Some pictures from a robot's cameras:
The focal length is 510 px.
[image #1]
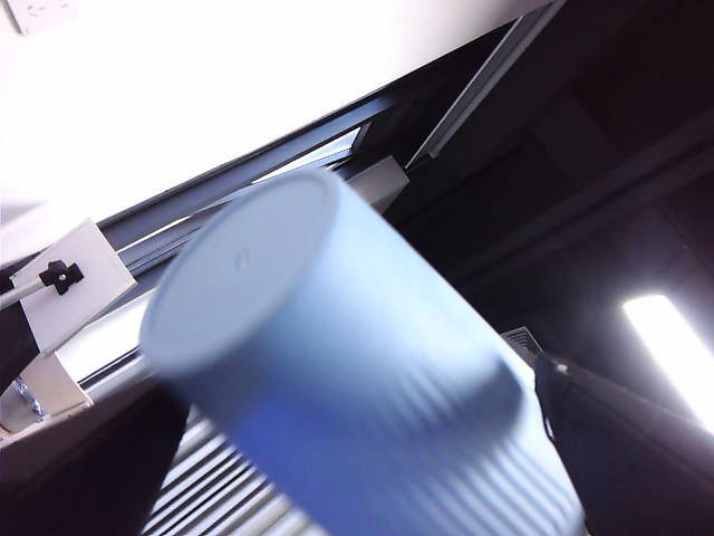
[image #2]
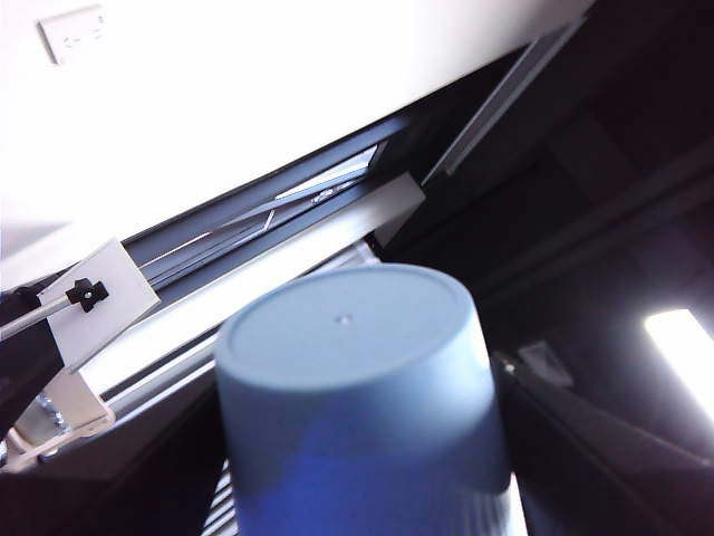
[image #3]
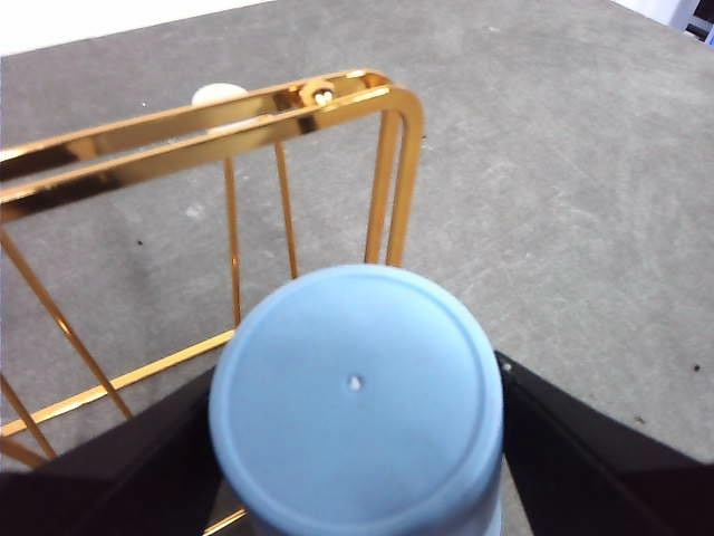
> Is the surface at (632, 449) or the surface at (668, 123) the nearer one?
the surface at (632, 449)
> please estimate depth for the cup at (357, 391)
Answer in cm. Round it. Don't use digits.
nine centimetres
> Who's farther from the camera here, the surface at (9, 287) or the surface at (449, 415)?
the surface at (9, 287)
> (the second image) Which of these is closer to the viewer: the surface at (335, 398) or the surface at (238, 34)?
the surface at (335, 398)
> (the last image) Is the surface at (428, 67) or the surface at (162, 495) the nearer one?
the surface at (162, 495)
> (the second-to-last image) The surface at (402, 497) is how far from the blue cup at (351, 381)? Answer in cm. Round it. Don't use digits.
two centimetres
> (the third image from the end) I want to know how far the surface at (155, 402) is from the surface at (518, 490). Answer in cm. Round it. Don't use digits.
eight centimetres
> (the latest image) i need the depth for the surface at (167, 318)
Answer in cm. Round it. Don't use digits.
twenty-eight centimetres
